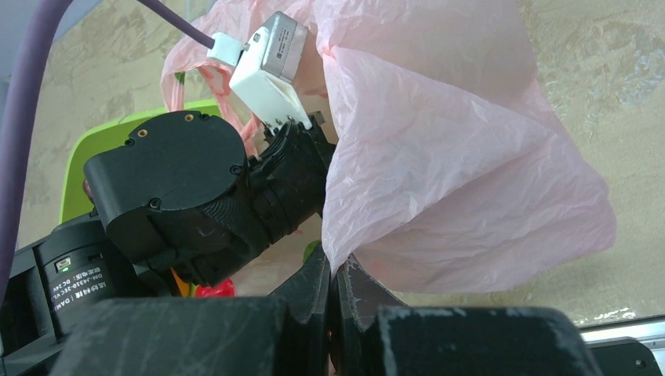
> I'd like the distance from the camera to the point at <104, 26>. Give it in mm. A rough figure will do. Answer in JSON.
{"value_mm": 634}
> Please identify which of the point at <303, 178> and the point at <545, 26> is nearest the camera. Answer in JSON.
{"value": "point at <303, 178>"}
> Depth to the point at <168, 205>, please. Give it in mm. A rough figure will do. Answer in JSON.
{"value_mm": 143}
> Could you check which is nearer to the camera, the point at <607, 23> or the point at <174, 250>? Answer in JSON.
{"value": "point at <174, 250>"}
